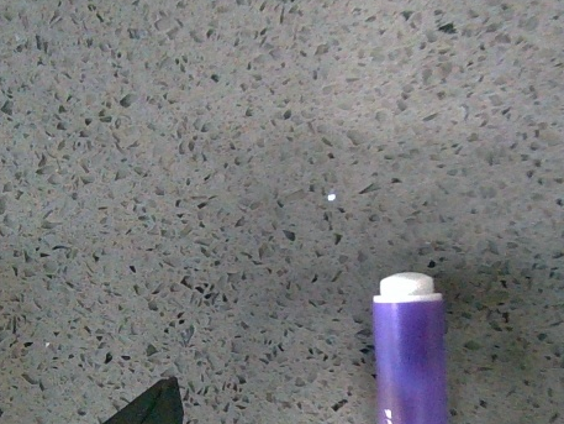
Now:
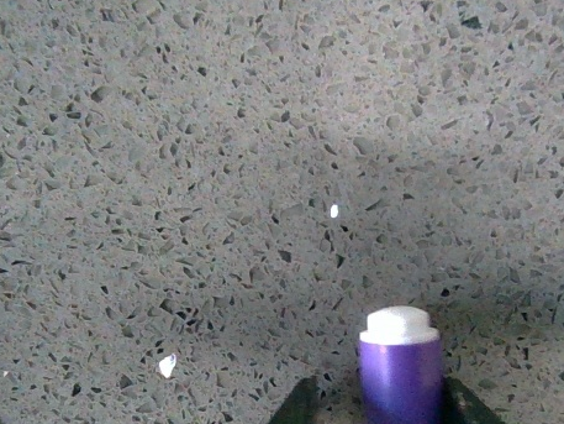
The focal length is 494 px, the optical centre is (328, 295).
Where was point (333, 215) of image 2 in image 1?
[331, 199]
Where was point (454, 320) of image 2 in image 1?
[441, 288]
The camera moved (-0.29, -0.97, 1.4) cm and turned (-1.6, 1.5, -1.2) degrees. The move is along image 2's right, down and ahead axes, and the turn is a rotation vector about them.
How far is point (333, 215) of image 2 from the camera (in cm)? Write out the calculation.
Match in image 1: (331, 199)
Lens distortion: small
With the camera's turn undone = (331, 199) rotated by (1.6, -1.5, 1.2) degrees = (320, 185)
Disparity in y = 185 - 215 = -30 px
Pixels from centre = 185 - 295 = -110 px
Depth = (focal length * move down - pixels from centre * move ahead) / disparity = (494 * (-0.97) - (-110) * 1.4) / (-30) = (-479.18 - (-154)) / (-30) = -325.18 / (-30) = 10.8 cm
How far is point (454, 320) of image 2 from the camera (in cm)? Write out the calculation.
Match in image 1: (441, 288)
Lens distortion: small
With the camera's turn undone = (441, 288) rotated by (1.6, -1.5, 1.2) degrees = (428, 276)
Disparity in y = 276 - 320 = -44 px
Pixels from centre = 276 - 295 = -19 px
Depth = (focal length * move down - pixels from centre * move ahead) / disparity = (494 * (-0.97) - (-19) * 1.4) / (-44) = (-479.18 - (-26.6)) / (-44) = -452.58 / (-44) = 10.3 cm
